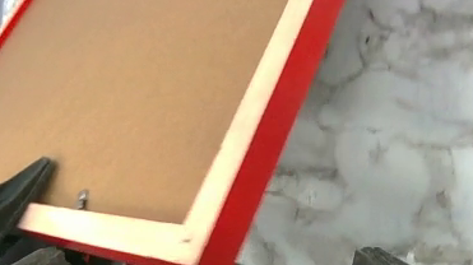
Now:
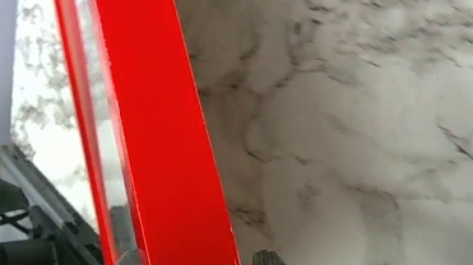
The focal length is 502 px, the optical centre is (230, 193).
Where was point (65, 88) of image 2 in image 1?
hidden
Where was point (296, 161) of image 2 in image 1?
[367, 130]
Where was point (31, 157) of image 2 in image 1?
hidden
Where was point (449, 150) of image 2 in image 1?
out of view
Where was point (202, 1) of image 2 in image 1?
hidden
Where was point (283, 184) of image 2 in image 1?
[355, 147]
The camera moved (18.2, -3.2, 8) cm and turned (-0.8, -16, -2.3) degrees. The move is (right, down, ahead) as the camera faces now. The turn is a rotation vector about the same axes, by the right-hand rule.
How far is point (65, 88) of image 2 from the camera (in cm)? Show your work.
Match in image 1: hidden, so can't triangulate
Depth ≈ 53.7 cm
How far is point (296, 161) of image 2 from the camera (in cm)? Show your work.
Match in image 1: (367, 130)
Lens distortion: small
Without the rotation = (367, 130) rotated by (0.8, 16, 2.3) degrees = (538, 124)
Disparity in x = 538 - 296 = 242 px
Pixels from centre = 538 - 230 = 308 px
Depth = (focal length · move right - pixels from centre · move ahead) / disparity = (502 · 18.2 - 308 · 8) / 242 = (9136.4 - 2464) / 242 = 6672.4 / 242 = 27.6 cm
